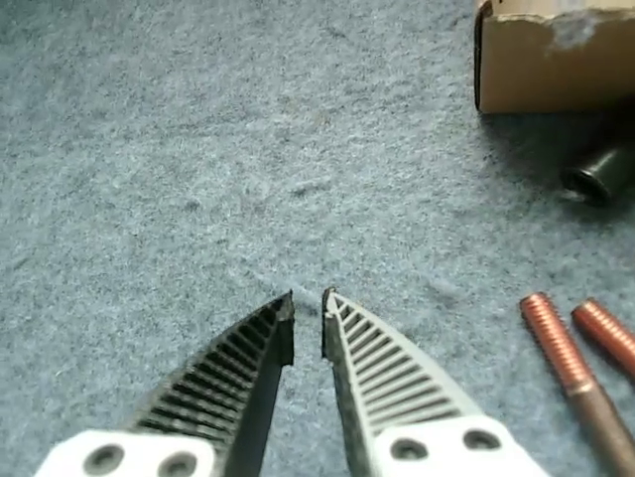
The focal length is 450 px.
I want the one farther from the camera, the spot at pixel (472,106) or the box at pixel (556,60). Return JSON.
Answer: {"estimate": "spot at pixel (472,106)"}
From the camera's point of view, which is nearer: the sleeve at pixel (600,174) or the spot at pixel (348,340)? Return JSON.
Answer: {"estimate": "spot at pixel (348,340)"}
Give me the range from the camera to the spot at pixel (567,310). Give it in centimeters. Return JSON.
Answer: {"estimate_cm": 14.1}
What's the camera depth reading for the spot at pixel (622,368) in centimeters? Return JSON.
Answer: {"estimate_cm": 13.0}
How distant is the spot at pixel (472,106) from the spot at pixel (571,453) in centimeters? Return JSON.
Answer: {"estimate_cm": 12.1}
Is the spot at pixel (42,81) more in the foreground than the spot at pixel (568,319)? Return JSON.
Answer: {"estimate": false}
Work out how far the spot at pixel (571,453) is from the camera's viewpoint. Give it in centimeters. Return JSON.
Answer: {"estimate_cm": 12.9}
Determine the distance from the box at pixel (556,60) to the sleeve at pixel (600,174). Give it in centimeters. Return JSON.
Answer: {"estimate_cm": 3.7}
